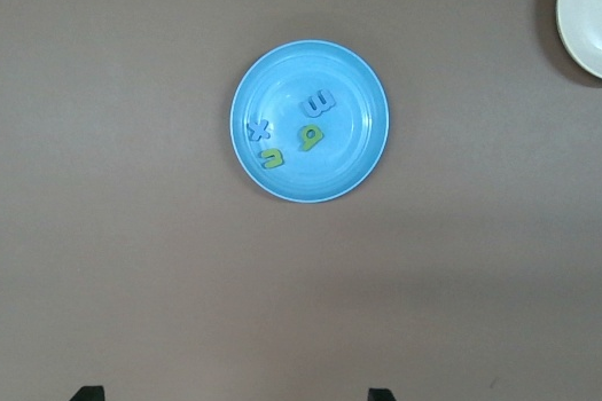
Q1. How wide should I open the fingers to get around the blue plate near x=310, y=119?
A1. approx. 19.8 centimeters

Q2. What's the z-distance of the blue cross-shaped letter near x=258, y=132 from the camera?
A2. approx. 57.6 centimeters

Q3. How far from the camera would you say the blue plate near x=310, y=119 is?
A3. approx. 57.4 centimeters

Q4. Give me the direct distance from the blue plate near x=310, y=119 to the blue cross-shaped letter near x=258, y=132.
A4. approx. 6.9 centimeters

